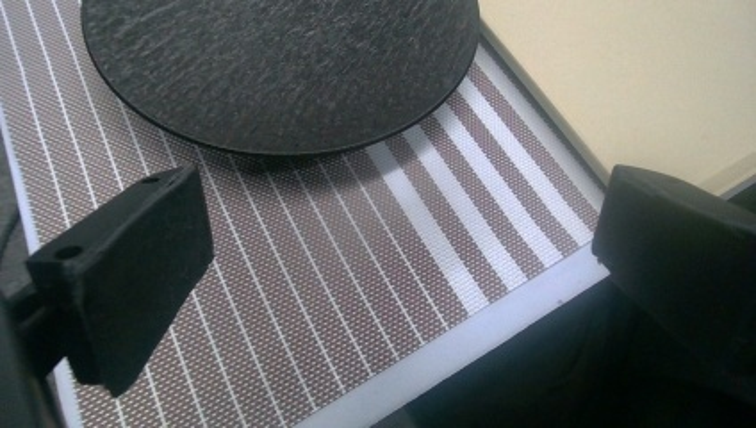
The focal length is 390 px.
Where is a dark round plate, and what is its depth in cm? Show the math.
Position in the image: (262, 75)
Edge pixels: (104, 77), (460, 77)
Span in pixels = 460 - 104 = 356 px
True span ≈ 17.3 cm
Distance = focal length × true span / span in pixels = 390 × 17.3 / 356 = 19.0 cm
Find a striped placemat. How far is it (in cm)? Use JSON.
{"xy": [378, 238], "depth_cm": 18.3}
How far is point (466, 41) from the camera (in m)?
0.210
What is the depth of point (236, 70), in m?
0.198
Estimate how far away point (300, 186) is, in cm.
18.9
